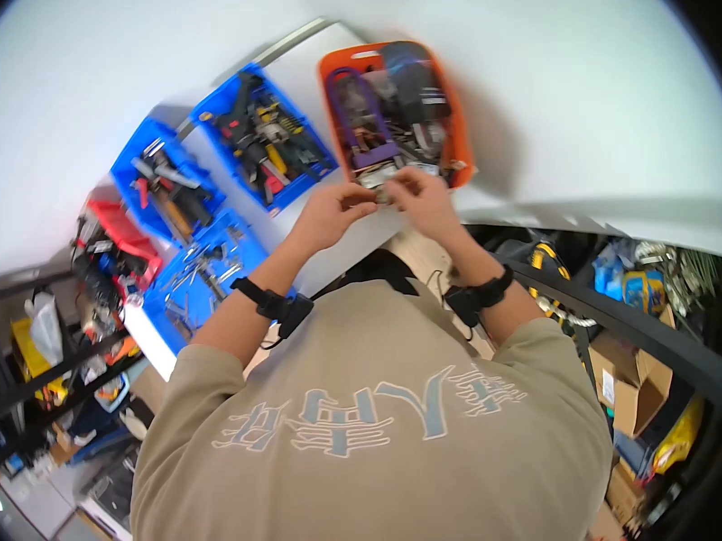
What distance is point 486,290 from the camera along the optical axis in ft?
1.229

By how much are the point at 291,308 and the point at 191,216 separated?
1.413 feet

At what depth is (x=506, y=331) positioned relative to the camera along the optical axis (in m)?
0.371

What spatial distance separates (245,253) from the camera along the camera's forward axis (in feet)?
2.206

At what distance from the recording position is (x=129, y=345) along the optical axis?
842 mm

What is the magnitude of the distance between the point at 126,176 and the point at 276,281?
618 millimetres

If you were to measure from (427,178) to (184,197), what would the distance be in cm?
60.8

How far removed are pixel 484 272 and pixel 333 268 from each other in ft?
1.314

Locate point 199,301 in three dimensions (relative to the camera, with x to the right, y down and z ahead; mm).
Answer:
(-452, 88, 685)

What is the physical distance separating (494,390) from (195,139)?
81.7cm

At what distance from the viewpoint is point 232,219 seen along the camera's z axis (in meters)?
0.642

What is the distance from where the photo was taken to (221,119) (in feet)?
1.655

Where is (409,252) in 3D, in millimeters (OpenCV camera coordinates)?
(263, -99, 1478)

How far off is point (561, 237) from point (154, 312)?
125.7 cm

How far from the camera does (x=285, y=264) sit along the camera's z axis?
365 mm

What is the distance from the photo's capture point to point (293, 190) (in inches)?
23.40

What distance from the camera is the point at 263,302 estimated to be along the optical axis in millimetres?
351

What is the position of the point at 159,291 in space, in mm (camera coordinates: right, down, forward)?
(-590, 62, 658)
